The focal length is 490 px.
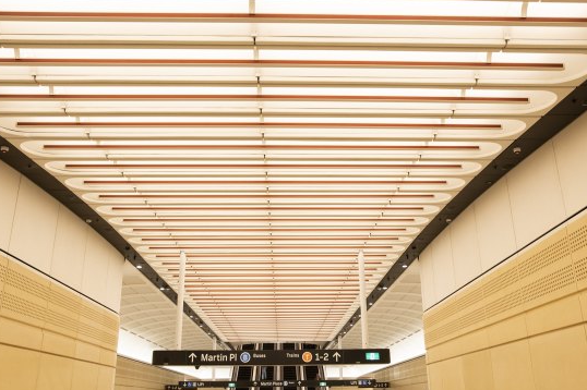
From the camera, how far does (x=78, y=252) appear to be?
893cm

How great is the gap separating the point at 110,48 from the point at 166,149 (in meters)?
2.28

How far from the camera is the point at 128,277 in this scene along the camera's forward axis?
42.2 ft

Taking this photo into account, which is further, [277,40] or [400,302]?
[400,302]

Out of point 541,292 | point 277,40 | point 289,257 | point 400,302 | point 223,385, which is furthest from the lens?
point 223,385

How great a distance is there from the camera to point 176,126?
20.2 feet

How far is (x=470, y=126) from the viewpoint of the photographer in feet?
19.8

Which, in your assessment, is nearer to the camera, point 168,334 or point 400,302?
point 400,302

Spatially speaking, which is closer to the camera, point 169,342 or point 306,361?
point 306,361

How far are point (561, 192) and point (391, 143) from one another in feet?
7.19

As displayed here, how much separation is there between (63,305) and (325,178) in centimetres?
488

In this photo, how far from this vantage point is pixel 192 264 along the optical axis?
38.9 feet

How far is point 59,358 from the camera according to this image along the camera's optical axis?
7863mm

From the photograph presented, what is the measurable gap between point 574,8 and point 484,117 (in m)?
1.56

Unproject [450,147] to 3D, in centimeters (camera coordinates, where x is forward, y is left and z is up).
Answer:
(663, -213, 64)

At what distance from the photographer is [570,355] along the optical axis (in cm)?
545

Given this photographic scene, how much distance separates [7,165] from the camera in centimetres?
691

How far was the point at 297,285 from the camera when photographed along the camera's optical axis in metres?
14.0

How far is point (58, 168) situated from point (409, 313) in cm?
1410

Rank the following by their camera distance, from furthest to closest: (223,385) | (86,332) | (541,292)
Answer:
(223,385), (86,332), (541,292)

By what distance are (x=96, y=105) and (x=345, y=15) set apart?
311 cm

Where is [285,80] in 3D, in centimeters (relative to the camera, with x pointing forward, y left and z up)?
(518, 8, 120)

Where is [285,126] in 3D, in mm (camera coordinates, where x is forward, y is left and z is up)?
(6119, 100, 843)
